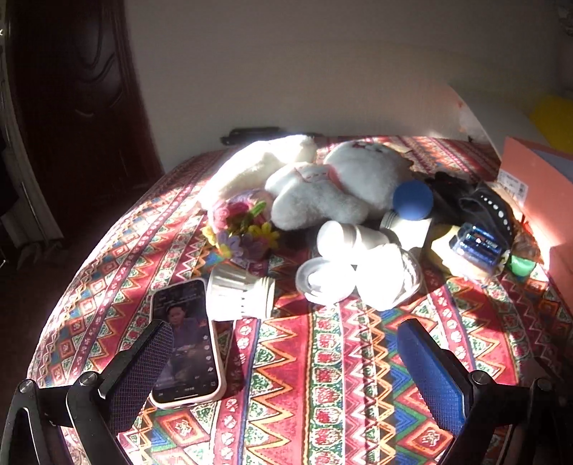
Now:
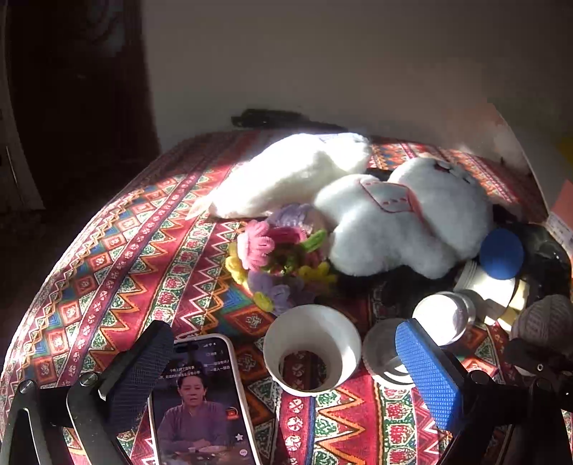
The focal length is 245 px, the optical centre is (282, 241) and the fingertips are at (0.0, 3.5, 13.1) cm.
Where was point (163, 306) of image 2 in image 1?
[164, 269]
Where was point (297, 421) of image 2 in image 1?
[247, 328]
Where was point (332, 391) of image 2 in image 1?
[275, 308]
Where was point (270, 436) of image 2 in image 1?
[228, 340]
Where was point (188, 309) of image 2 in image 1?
[181, 268]
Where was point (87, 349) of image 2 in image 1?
[110, 304]
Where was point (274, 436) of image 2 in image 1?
[230, 339]
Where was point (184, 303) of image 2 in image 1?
[179, 265]
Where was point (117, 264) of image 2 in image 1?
[132, 250]
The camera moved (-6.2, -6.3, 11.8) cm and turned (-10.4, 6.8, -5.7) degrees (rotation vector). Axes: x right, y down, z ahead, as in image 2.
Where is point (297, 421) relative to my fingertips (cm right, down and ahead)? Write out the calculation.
Match in image 1: (247, 328)
Lens distortion: too large to triangulate
Depth ≈ 14.7 cm
Right of the camera ≈ 1.1 cm
Down from the camera ≈ 13.3 cm
From the fingertips = (right, down, depth) - fingertips = (1.1, 13.3, 14.7) - (0.0, 3.5, 13.1) = (1.1, 9.8, 1.6) cm
Between the fingers? no
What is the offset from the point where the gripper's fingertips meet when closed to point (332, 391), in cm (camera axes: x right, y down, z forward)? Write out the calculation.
Match in image 1: (275, 308)
Lens distortion: too large to triangulate
Depth ≈ 16.4 cm
Right of the camera ≈ 3.9 cm
Down from the camera ≈ 11.7 cm
From the fingertips = (right, down, depth) - fingertips = (3.9, 11.7, 16.4) - (0.0, 3.5, 13.1) = (3.9, 8.2, 3.3) cm
Between the fingers? no
